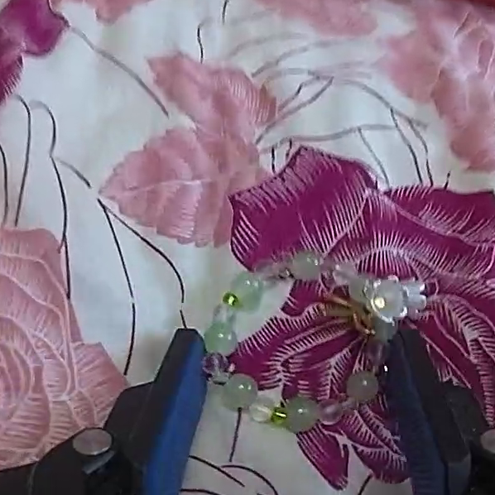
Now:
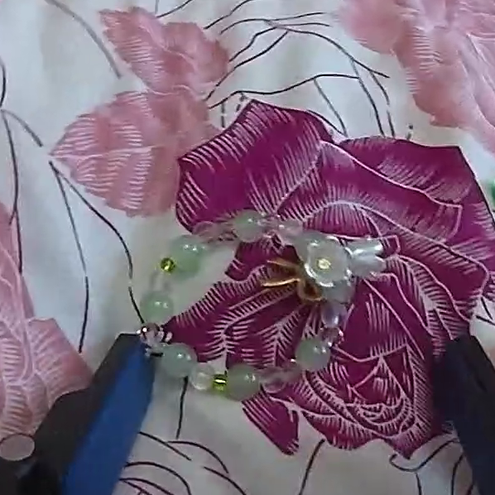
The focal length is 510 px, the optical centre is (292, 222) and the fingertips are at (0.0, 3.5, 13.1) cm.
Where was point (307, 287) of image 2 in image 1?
[361, 321]
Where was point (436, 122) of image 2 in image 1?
[472, 167]
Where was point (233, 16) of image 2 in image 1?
[278, 66]
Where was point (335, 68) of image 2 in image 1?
[377, 119]
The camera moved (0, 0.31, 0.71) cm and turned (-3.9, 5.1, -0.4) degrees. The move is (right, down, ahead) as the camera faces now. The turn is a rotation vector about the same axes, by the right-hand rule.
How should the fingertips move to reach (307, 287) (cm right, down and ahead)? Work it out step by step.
In image 1: (361, 321)
Lens distortion: small
With the camera's turn undone = (361, 321) rotated by (3.9, -5.1, 0.4) degrees = (314, 285)
Disparity in x = 314 − 307 = 7 px, too small to triangulate
Depth by eye ≈ 10.9 cm
Right of the camera = (x − centre x) × depth / focal length = (307 − 292) × 10.9 / 510 = 0.3 cm
Down from the camera = (y − centre y) × depth / focal length = (287 − 222) × 10.9 / 510 = 1.4 cm
Offset = (right, down, depth) − fingertips = (0.3, 1.4, 10.9) − (0.0, 3.5, 13.1) = (0.3, -2.1, -2.2) cm
Would the fingertips close on that exact spot? no
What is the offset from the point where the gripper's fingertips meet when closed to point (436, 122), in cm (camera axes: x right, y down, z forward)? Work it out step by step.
In image 1: (472, 167)
Lens distortion: too large to triangulate
Depth by eye ≈ 14.1 cm
Right of the camera ≈ 4.2 cm
Down from the camera ≈ -2.9 cm
Offset = (right, down, depth) − fingertips = (4.2, -2.9, 14.1) − (0.0, 3.5, 13.1) = (4.2, -6.4, 1.0) cm
Would the fingertips close on that exact spot? no
